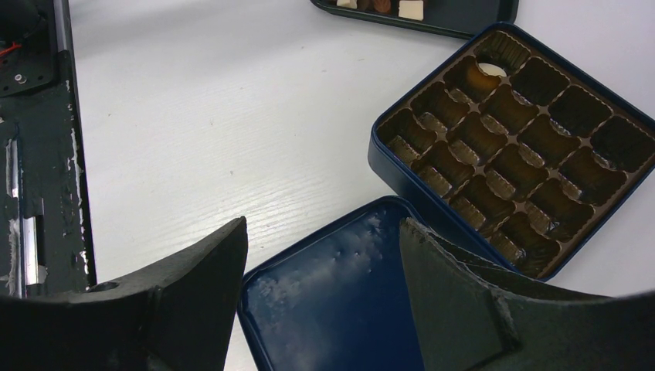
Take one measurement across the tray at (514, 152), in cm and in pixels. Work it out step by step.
True size ~ 18.4 cm
Edges: (432, 72), (599, 226)
Apparent size = sqrt((599 - 432)**2 + (226 - 72)**2) = 227 px
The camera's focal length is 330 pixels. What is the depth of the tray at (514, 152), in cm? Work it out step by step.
Distance from the camera = focal length * true size / apparent size = 330 * 18.4 / 227 = 26.7 cm
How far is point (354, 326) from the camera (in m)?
0.289
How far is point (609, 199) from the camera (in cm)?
26.4
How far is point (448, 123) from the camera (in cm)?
31.7
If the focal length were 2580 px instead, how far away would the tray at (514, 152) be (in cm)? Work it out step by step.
Distance from the camera = focal length * true size / apparent size = 2580 * 18.4 / 227 = 209.1 cm
